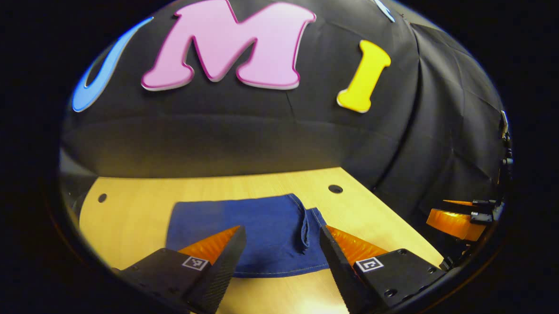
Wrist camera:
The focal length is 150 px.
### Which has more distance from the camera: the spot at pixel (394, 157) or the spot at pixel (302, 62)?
spot at pixel (394, 157)

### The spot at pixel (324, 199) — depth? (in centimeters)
40.5

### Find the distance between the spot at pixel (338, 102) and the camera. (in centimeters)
34.7

